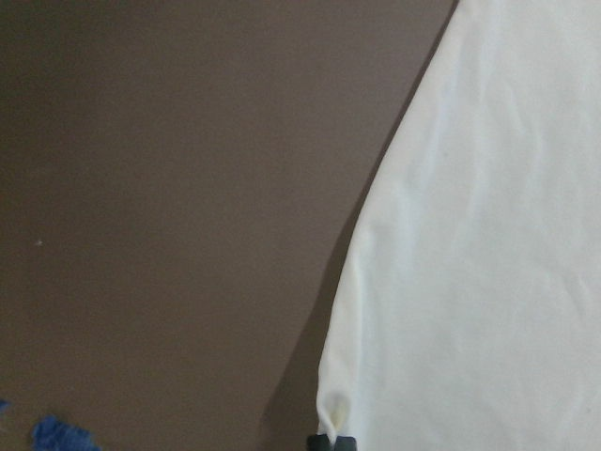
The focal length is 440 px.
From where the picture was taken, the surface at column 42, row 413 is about 14.7 cm away.
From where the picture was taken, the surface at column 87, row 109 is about 15.6 cm away.
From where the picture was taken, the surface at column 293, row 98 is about 17.4 cm away.
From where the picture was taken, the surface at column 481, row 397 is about 18.5 cm away.
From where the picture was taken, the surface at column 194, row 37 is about 16.7 cm away.
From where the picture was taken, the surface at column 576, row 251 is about 20.1 cm away.
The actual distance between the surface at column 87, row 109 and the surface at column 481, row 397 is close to 19.3 cm.
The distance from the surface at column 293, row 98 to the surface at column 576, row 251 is 14.7 cm.
